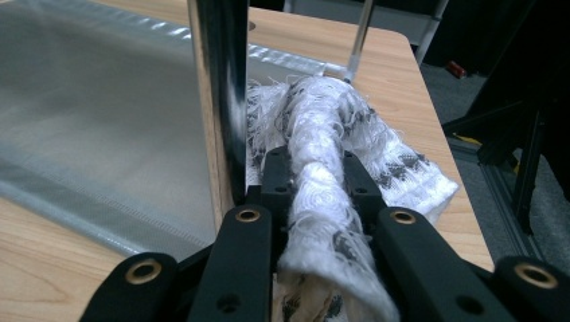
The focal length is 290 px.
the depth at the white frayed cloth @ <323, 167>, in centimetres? 8.9 cm
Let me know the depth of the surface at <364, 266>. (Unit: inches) 2.6 in
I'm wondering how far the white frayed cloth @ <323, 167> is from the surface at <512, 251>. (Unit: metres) 1.160 m
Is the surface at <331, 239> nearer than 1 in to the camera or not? No
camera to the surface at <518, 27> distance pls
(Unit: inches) 38.1 in
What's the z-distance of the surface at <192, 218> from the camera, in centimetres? 18.0 cm
